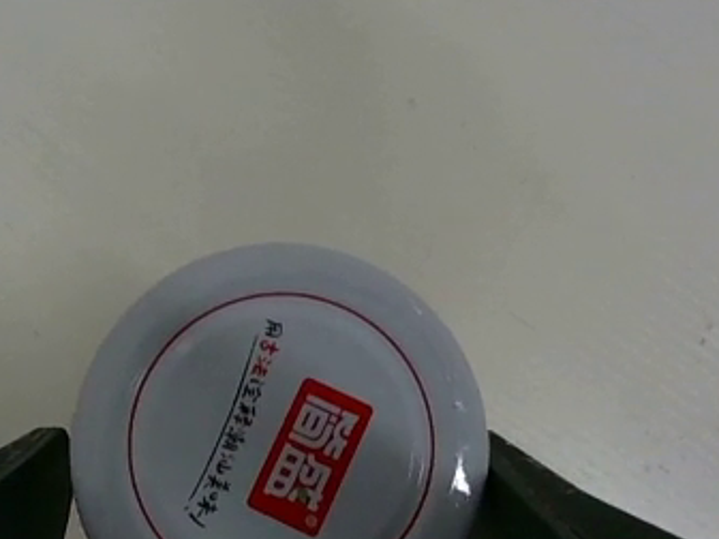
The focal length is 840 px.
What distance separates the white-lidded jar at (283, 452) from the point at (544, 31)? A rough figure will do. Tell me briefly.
Close to 7 in.
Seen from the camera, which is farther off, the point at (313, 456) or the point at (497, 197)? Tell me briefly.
My answer is the point at (497, 197).
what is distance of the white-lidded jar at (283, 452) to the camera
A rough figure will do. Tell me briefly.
The camera is 5 in from the white-lidded jar at (283, 452).
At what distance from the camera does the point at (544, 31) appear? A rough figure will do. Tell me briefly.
That's 10 in.
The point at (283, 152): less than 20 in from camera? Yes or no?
yes
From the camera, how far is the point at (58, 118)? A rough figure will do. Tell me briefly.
It's 9 in away.
